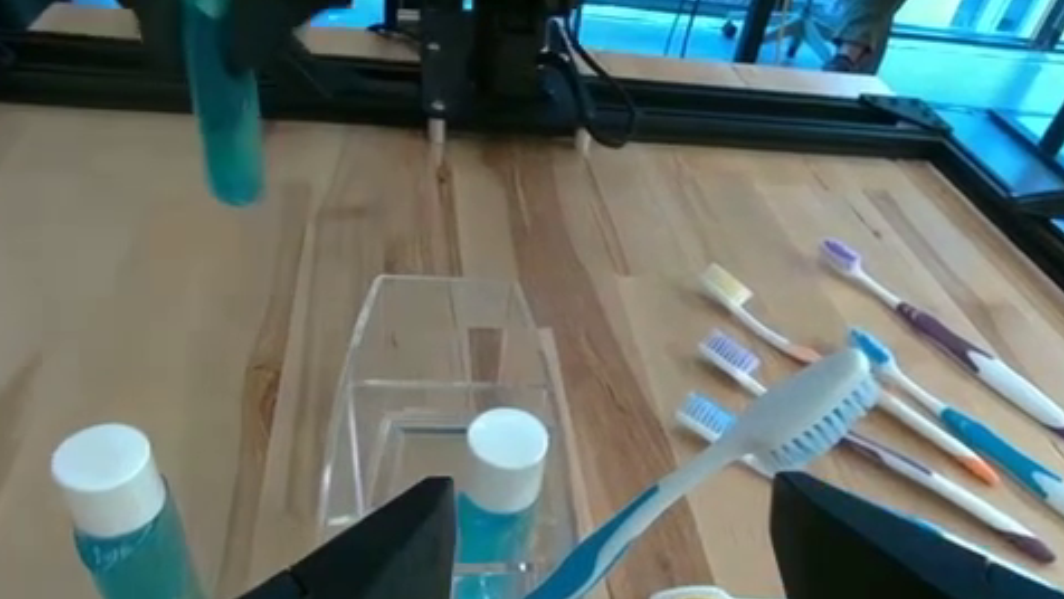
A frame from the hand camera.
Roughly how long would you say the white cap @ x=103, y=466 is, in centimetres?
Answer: 2.9 cm
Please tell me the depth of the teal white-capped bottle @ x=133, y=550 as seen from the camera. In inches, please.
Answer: 7.6 in
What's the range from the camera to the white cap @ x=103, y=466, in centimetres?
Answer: 18.0 cm
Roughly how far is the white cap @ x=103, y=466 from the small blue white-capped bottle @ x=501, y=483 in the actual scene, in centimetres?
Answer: 10.1 cm
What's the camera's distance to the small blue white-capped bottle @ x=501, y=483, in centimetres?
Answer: 19.8 cm
